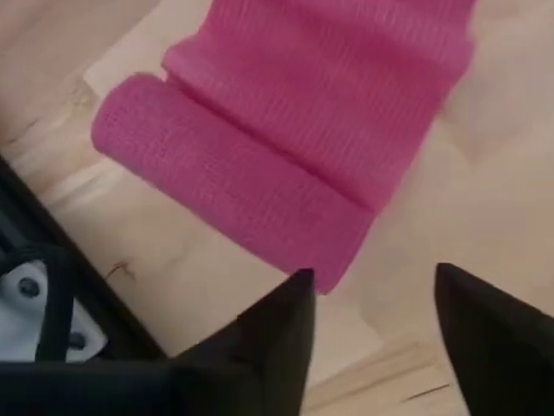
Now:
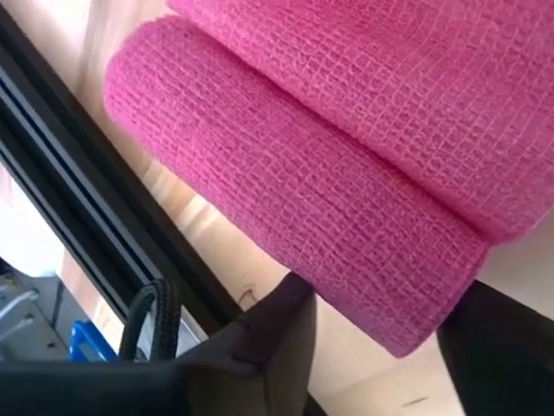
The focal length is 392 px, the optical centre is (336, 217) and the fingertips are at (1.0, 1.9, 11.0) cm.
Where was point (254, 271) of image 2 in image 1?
[135, 248]
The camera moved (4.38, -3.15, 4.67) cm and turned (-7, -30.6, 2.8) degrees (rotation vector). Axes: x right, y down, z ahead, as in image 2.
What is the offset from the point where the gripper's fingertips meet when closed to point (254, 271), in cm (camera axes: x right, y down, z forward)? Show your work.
Same point in image 1: (135, 248)
Lens distortion: small
Corrected for the turn = (135, 248) rotated by (7, 30.6, -2.8) degrees = (360, 202)
Disparity in x = 360 - 254 = 106 px
Pixels from centre = 360 - 336 = 24 px
Depth = (focal length × move right - pixels from centre × move ahead) / disparity = (392 × 4.38 - 24 × 4.67) / 106 = (1716.96 - 112.08) / 106 = 1604.88 / 106 = 15.1 cm
Right of the camera = (x - centre x) × depth / focal length = (254 - 336) × 15.1 / 392 = -3.2 cm
Down from the camera = (y - centre y) × depth / focal length = (271 - 217) × 15.1 / 392 = 2.1 cm
Offset = (right, down, depth) - fingertips = (-3.2, 2.1, 15.1) - (1.0, 1.9, 11.0) = (-4.2, 0.2, 4.1) cm
Between the fingers? no
